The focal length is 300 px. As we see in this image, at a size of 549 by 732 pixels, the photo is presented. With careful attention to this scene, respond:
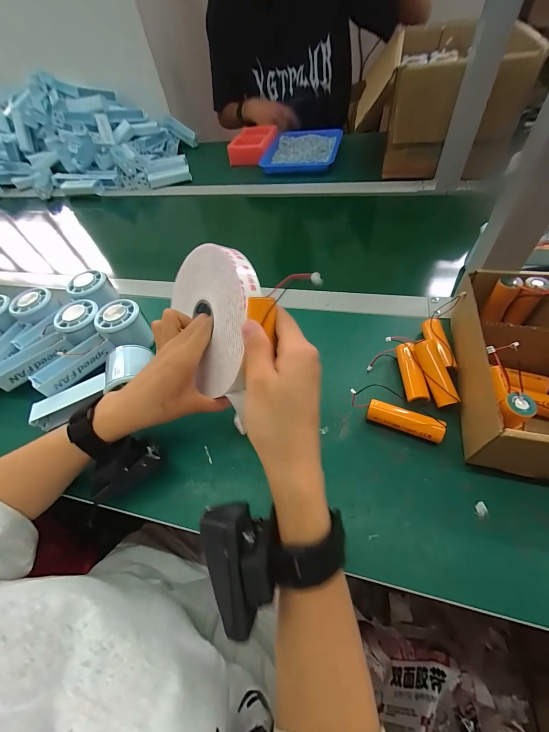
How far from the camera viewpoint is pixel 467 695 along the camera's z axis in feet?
1.653

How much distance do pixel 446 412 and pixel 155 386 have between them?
0.946 ft

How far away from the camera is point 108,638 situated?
183mm

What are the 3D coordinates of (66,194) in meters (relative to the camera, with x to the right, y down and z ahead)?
(-0.531, -0.436, 0.755)

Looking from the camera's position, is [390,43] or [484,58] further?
[390,43]

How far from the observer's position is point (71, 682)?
0.533ft

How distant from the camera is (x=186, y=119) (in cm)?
102.9

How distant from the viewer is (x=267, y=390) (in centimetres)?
18.2

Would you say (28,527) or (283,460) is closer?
(283,460)

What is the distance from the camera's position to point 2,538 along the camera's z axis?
0.267 metres

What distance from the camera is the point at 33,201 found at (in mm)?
839

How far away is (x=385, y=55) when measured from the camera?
68.2cm

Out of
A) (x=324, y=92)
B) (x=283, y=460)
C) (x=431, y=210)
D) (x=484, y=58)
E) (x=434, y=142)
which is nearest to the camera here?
(x=283, y=460)

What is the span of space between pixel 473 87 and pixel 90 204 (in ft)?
2.778

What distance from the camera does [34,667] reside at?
161 mm

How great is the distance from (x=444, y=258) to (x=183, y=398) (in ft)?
2.457

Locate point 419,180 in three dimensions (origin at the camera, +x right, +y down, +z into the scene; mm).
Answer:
(291, -373, 594)

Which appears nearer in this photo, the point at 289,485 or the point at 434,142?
the point at 289,485

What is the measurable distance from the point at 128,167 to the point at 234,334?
0.713 meters

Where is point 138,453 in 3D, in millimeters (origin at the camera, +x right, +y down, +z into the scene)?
(-127, 81, 276)

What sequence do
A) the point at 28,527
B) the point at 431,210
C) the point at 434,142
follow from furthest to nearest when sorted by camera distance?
the point at 431,210 > the point at 434,142 > the point at 28,527

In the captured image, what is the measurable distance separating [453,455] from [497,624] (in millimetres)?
595

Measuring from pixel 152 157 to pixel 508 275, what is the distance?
2.885ft
